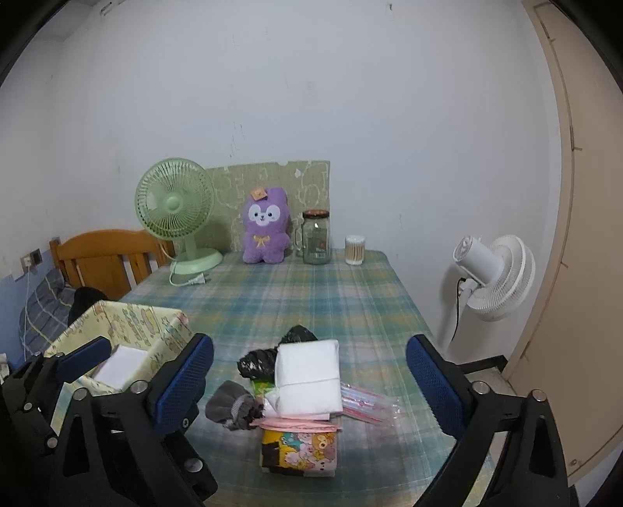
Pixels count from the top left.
**Would the point at (329, 87) be more than 0.3 meters from the camera in this shot?
[1] Yes
[2] No**
[1] Yes

**Would the point at (215, 244) be more than 1 meter from the camera in this shot?
[1] Yes
[2] No**
[2] No

**Would the point at (337, 255) be more than 1 meter from the camera in this shot?
[1] No
[2] Yes**
[1] No

